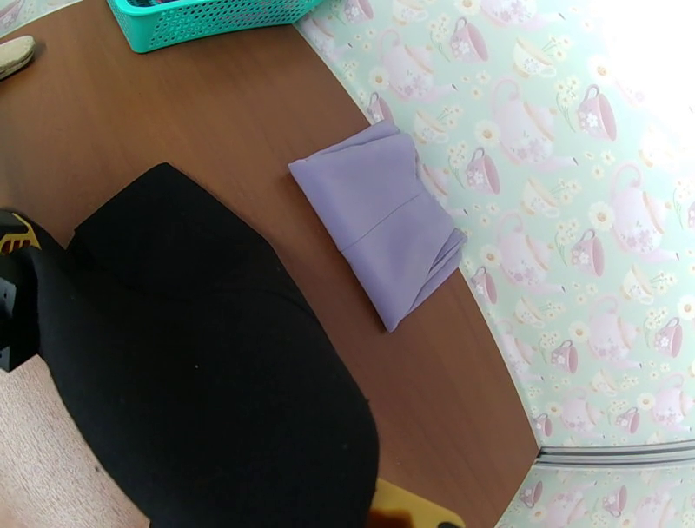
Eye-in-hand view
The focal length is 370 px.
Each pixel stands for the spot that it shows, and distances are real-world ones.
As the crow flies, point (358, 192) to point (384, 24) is 28 cm.
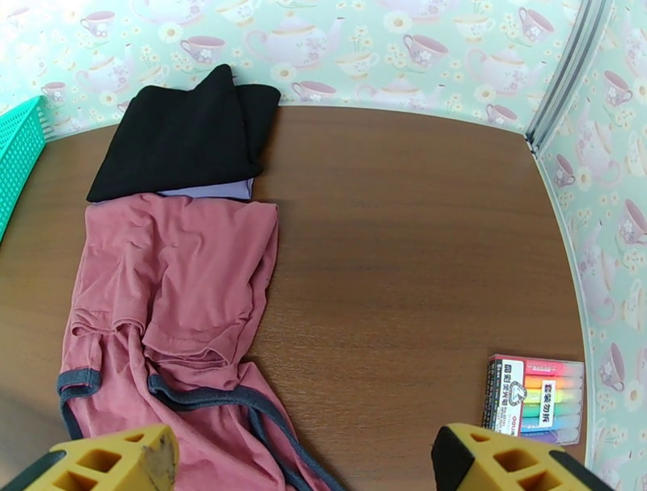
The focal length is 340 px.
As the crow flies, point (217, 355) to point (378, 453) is 17 cm.
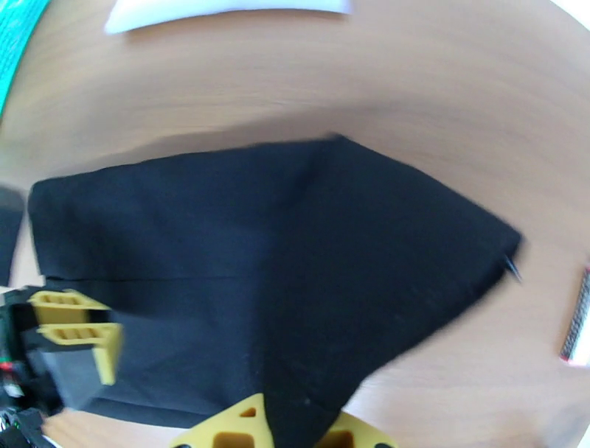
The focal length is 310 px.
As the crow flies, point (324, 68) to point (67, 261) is 27 cm.
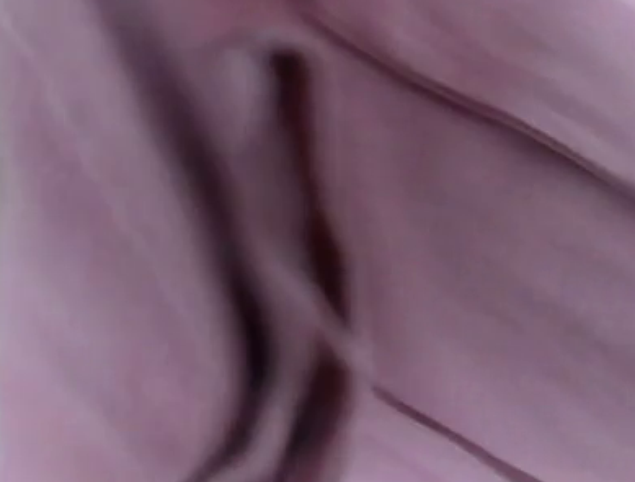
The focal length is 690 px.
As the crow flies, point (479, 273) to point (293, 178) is 6 cm.
